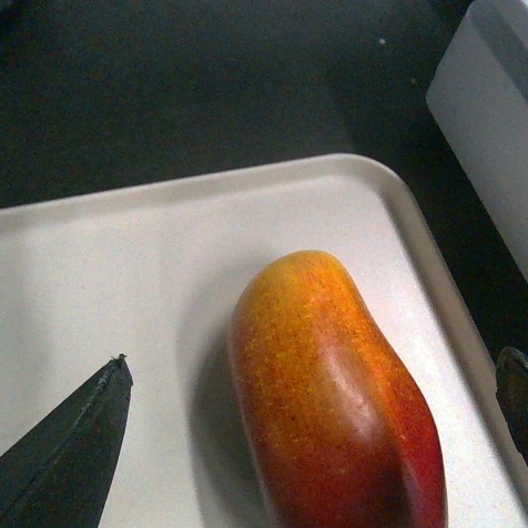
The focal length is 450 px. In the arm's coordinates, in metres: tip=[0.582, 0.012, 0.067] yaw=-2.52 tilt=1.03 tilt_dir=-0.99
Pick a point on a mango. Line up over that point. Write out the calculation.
Mango: pixel (334, 400)
Going straight down, the gripper lands at: (299, 404)
Gap right in the image ≈ 0.010 m
Gap up in the image ≈ 0.000 m
Image right, in the arm's axes = (cos(yaw), sin(yaw)) = (cos(-2.52), sin(-2.52)) = (-0.813, -0.582)
Image up, in the arm's axes = (-sin(yaw), cos(yaw)) = (0.582, -0.813)
Move = gap right × image right + gap up × image up = 0.010 × (-0.813, -0.582) + 0.000 × (0.582, -0.813) = (-0.008, -0.006) m
Target = tip + move = (0.582, 0.012) + (-0.008, -0.006) = (0.574, 0.006) m
Distance to move = √((-0.008)² + (-0.006)²) = 0.010 m
Lined up already (within 0.02 m)? 0.010 < 0.02, so yes
